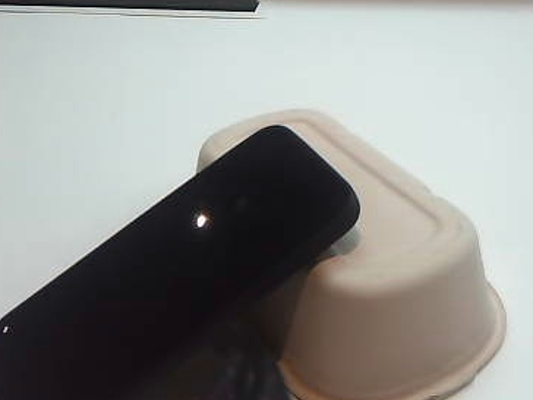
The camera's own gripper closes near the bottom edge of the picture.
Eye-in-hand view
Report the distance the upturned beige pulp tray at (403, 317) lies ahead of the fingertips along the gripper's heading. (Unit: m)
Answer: 0.123 m
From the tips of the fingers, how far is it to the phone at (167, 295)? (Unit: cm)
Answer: 18.5 cm
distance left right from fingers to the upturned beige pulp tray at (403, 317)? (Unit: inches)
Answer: 1.6 in to the right
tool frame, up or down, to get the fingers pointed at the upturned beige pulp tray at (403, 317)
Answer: down
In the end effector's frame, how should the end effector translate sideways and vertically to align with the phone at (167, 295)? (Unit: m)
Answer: 0.054 m to the left; 0.120 m down
